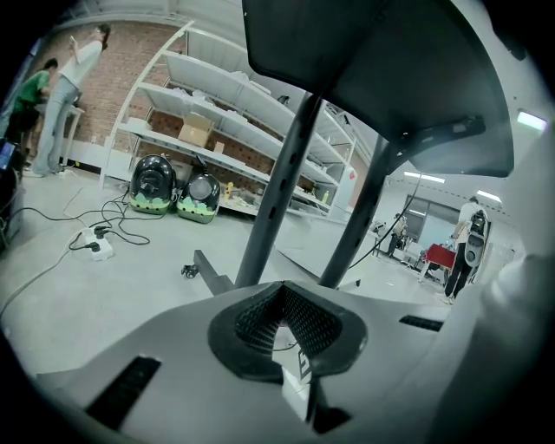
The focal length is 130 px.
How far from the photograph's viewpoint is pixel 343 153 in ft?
7.13

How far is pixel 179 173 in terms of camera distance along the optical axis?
1.00m

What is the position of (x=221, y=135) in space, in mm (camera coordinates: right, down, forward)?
(-820, -1159, 1592)

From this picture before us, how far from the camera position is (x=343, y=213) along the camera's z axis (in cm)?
258.5

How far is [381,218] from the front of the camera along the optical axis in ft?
13.48

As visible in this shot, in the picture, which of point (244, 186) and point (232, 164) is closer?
point (232, 164)

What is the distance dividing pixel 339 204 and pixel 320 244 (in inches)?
75.09

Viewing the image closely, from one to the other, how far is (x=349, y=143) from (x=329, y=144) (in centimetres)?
51.9

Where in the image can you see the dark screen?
(390,68)

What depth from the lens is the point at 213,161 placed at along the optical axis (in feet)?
5.11

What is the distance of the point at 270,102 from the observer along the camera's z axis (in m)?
1.23

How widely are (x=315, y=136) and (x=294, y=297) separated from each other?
203.6cm

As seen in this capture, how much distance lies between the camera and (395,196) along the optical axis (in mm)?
3887

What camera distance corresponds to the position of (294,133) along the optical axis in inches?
8.16

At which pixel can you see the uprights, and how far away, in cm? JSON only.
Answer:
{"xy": [283, 182], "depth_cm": 21.6}

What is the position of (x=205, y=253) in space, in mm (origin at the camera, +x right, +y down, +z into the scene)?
(-403, 198, 640)

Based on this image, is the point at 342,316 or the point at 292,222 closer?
the point at 342,316

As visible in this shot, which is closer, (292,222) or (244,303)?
(244,303)

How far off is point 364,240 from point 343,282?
0.29 metres
